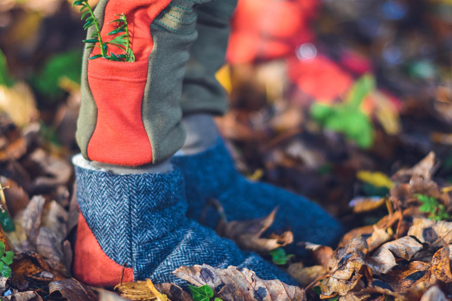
I want to know how far the surface at (126, 249) is from the camera. (in metres) Number only.
0.353
Is the dry brown leaf located at (239, 284) more than 0.8m from where the picture was taken?
No
The blue herringbone tweed slipper located at (155, 228) vs the surface at (44, 161): is the first one nearer the camera?
Yes
From the blue herringbone tweed slipper located at (155, 228), how far is the dry brown leaf located at (239, 284)? (in metres) Number only.
0.066
What's the depth to the surface at (113, 206)? (in metres) Number only.
0.353
So how far away from us is the surface at (146, 190) in this picture? (in metres) Number only.
0.355
